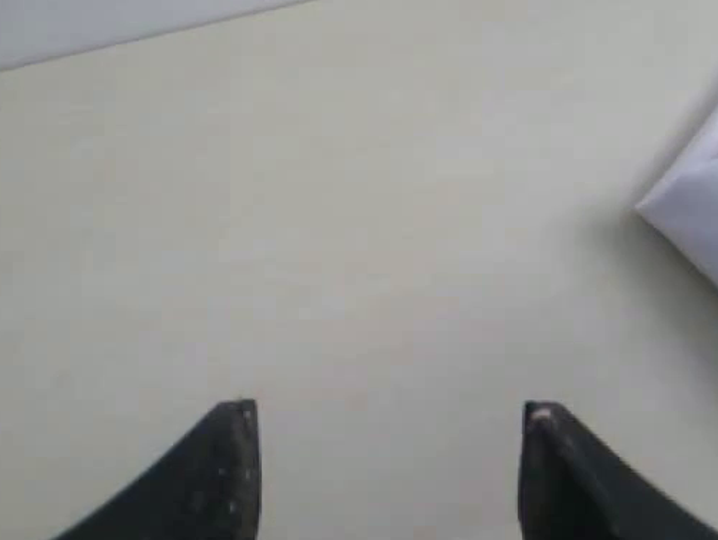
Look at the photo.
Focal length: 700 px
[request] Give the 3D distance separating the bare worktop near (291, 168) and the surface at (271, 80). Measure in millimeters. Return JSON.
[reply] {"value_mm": 54}
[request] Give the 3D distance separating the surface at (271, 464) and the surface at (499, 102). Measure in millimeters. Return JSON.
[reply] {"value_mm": 225}
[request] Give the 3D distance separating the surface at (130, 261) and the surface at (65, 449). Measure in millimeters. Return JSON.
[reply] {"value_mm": 85}
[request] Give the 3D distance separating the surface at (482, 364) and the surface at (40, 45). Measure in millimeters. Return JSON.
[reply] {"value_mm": 260}
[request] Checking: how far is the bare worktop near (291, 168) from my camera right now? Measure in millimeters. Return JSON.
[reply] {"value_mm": 356}
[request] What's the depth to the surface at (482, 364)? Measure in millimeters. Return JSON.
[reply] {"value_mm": 325}
